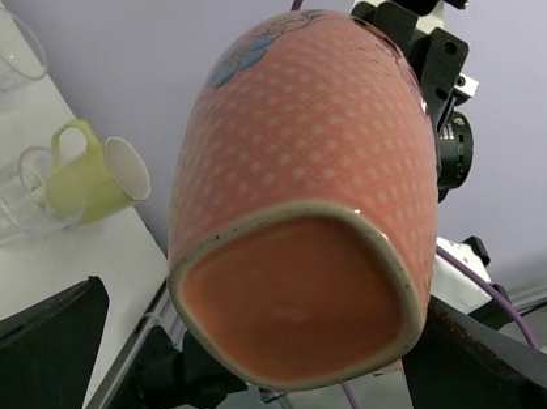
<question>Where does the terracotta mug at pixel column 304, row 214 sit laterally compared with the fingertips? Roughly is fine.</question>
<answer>Right: 13 millimeters.</answer>
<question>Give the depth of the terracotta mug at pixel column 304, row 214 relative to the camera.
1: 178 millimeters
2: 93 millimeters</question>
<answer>2</answer>
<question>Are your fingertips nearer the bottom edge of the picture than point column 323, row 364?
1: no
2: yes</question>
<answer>1</answer>
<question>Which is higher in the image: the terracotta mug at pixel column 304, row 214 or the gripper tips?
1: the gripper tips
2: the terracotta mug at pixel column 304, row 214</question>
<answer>2</answer>
